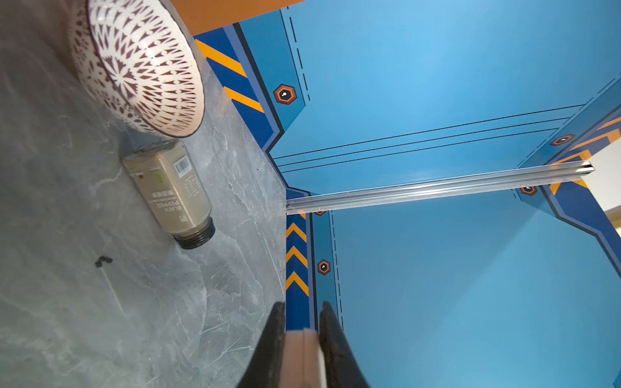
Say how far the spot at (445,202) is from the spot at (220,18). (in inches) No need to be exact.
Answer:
31 inches.
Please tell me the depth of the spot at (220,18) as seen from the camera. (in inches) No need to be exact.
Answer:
12 inches.
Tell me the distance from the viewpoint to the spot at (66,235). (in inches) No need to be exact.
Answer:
6 inches.
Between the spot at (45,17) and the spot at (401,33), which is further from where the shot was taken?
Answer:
The spot at (401,33).
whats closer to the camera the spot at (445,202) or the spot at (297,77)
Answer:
The spot at (297,77).
